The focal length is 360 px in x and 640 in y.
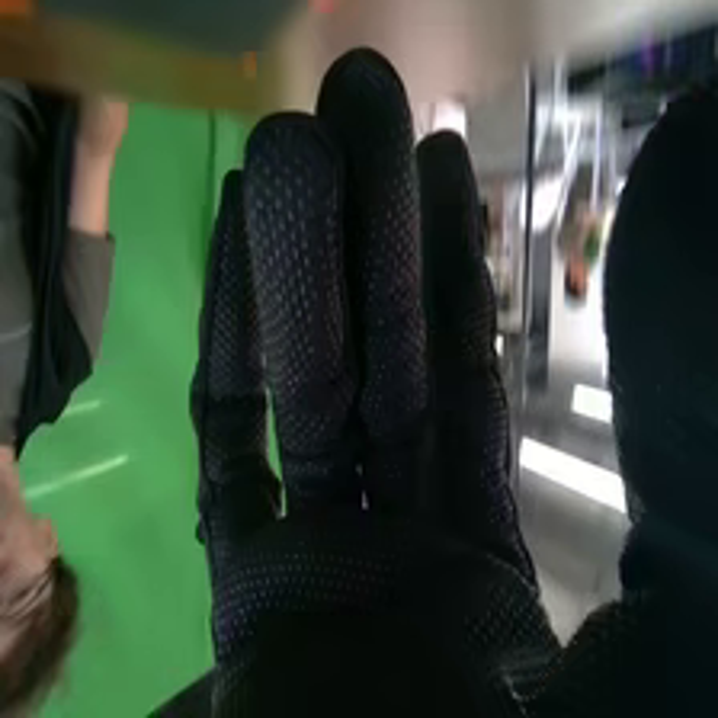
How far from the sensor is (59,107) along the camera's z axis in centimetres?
64.9

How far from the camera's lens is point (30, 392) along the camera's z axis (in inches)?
27.78

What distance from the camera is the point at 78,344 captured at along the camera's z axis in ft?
2.371

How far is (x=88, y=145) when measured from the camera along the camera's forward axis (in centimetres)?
65.4
